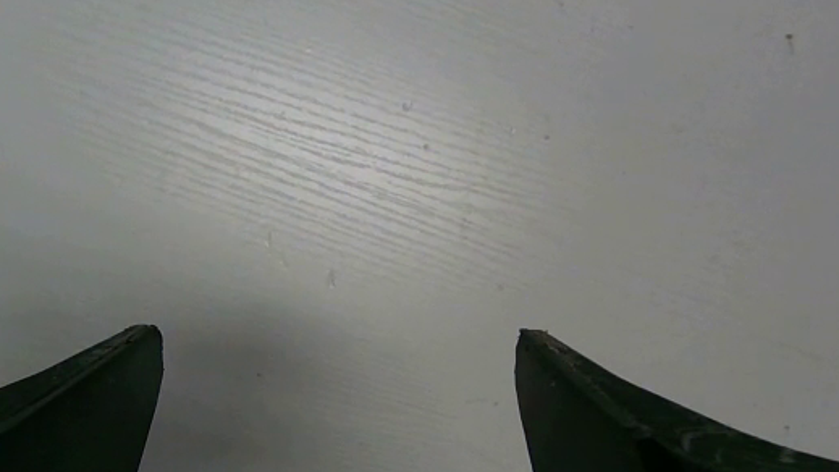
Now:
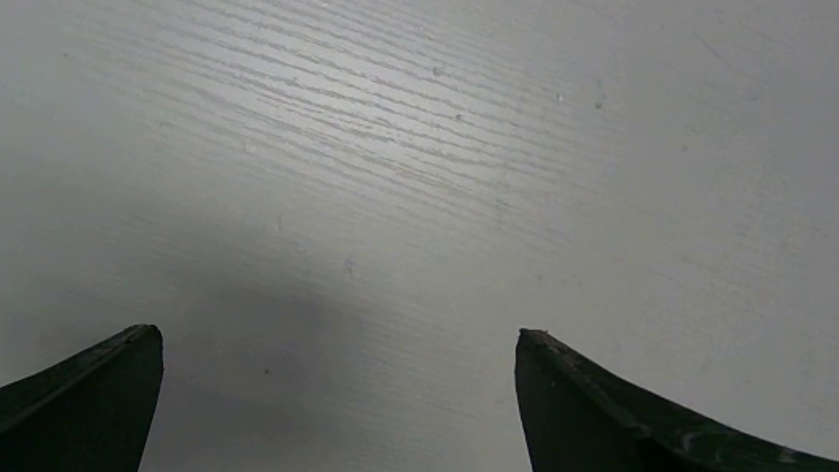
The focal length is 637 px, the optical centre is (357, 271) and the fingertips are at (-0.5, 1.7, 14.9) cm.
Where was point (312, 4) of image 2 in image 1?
[298, 50]
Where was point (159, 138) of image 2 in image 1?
[163, 164]
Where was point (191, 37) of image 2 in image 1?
[192, 78]
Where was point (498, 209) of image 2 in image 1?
[462, 226]
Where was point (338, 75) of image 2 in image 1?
[320, 110]
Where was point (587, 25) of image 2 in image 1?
[534, 68]
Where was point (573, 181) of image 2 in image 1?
[527, 202]
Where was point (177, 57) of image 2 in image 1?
[179, 94]
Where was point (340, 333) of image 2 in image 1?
[322, 341]
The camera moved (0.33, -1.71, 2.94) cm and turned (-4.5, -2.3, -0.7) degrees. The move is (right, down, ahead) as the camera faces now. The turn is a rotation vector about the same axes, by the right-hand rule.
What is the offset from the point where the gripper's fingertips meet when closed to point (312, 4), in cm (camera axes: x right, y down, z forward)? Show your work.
Same point in image 1: (298, 50)
Lens distortion: small
Corrected for the turn = (298, 50) rotated by (4.5, 2.3, 0.7) degrees = (325, -8)
Parallax in x = 325 − 312 = 13 px
Pixels from centre = 325 − 357 = -32 px
Depth = (focal length × move right − pixels from centre × move ahead) / parallax = (637 × 0.33 − (-32) × 2.94) / 13 = (210.21 − (-94.08)) / 13 = 304.29 / 13 = 23.4 cm
Right of the camera = (x − centre x) × depth / focal length = (312 − 357) × 23.4 / 637 = -1.7 cm
Down from the camera = (y − centre y) × depth / focal length = (4 − 271) × 23.4 / 637 = -9.8 cm
Offset = (right, down, depth) − fingertips = (-1.7, -9.8, 23.4) − (-0.5, 1.7, 14.9) = (-1.2, -11.5, 8.5) cm
Between the fingers? no
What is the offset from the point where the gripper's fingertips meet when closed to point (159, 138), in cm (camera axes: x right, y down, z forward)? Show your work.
Same point in image 1: (163, 164)
Lens distortion: small
Corrected for the turn = (163, 164) rotated by (4.5, 2.3, 0.7) degrees = (189, 111)
Parallax in x = 189 − 159 = 30 px
Pixels from centre = 189 − 357 = -168 px
Depth = (focal length × move right − pixels from centre × move ahead) / parallax = (637 × 0.33 − (-168) × 2.94) / 30 = (210.21 − (-493.92)) / 30 = 704.13 / 30 = 23.5 cm
Right of the camera = (x − centre x) × depth / focal length = (159 − 357) × 23.5 / 637 = -7.3 cm
Down from the camera = (y − centre y) × depth / focal length = (138 − 271) × 23.5 / 637 = -4.9 cm
Offset = (right, down, depth) − fingertips = (-7.3, -4.9, 23.5) − (-0.5, 1.7, 14.9) = (-6.8, -6.6, 8.6) cm
Between the fingers? no
